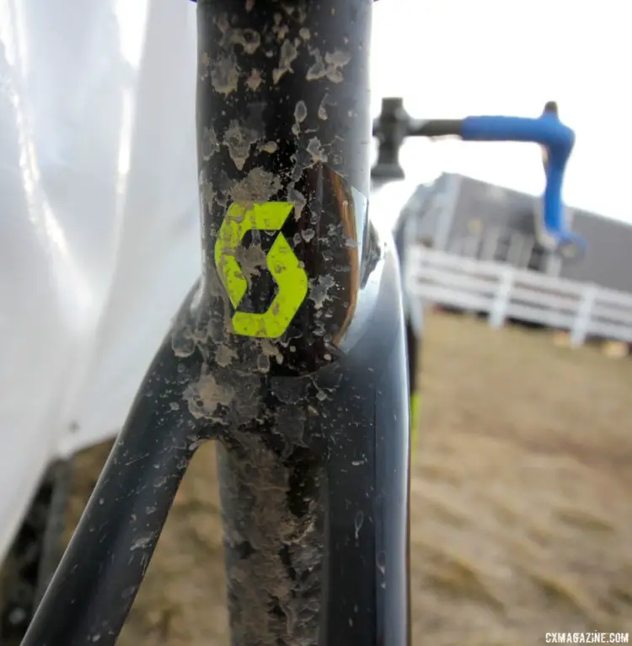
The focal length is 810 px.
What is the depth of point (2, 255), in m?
0.794
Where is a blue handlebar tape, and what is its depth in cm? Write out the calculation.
Position in the image: (537, 135)
Endpoints: (501, 116), (575, 239)
Apparent span = sqrt((575 - 501)^2 + (239 - 116)^2) = 144 px
Real span: about 16.5 cm
Depth = focal length * real span / apparent span = 810 * 16.5 / 144 = 92.8 cm
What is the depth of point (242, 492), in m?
0.684
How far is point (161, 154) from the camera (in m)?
1.001
